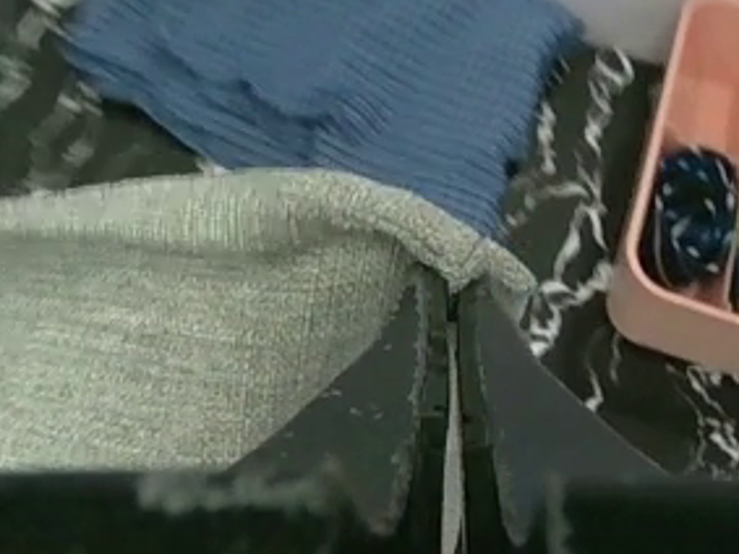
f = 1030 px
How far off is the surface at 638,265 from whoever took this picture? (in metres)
0.556 meters
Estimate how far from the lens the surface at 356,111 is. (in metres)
0.637 meters
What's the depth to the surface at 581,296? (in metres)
0.637 meters
